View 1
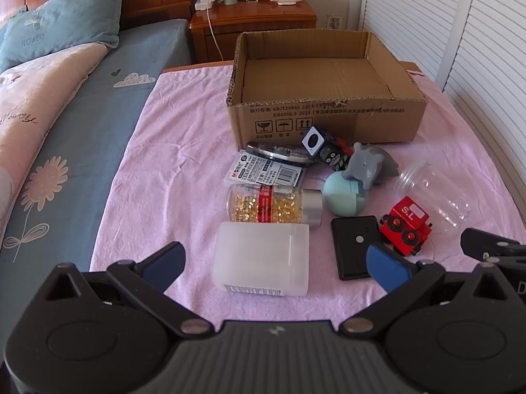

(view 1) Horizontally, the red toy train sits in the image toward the right.
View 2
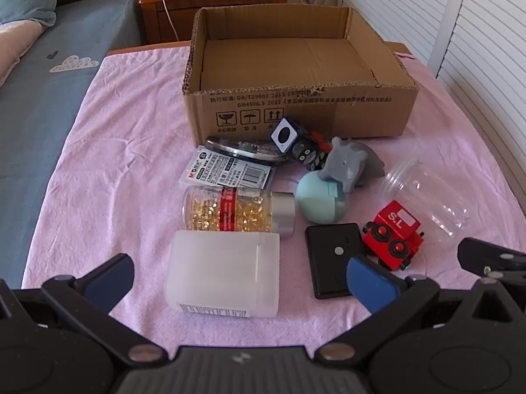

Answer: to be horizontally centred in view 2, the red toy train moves left.
